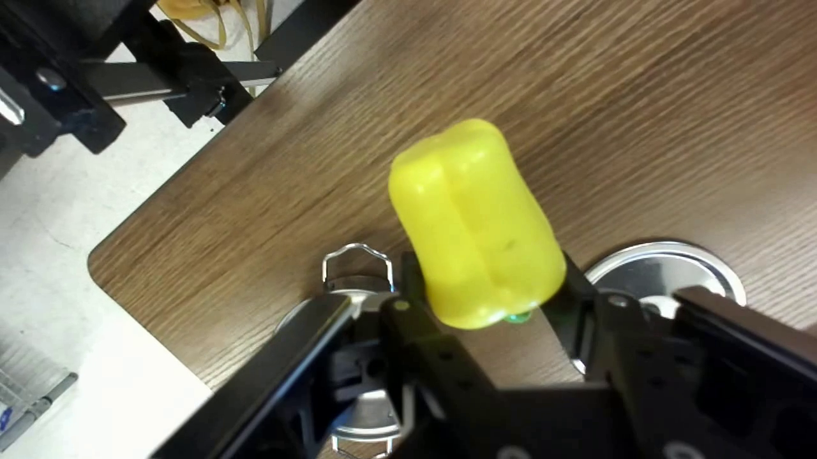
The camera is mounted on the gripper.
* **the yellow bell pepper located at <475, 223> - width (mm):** 44
